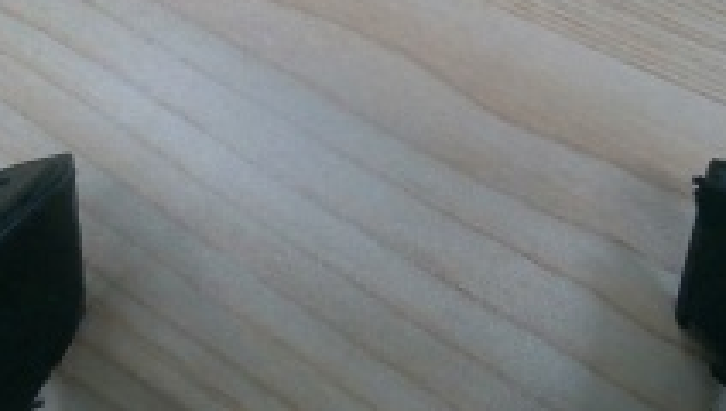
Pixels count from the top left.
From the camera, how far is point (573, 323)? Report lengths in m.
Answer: 0.10
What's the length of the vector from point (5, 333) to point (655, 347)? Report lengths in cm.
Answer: 8
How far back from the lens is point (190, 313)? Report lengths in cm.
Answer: 10
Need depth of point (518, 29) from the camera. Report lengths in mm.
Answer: 123
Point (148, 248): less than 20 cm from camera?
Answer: yes
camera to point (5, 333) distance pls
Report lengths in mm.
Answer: 71
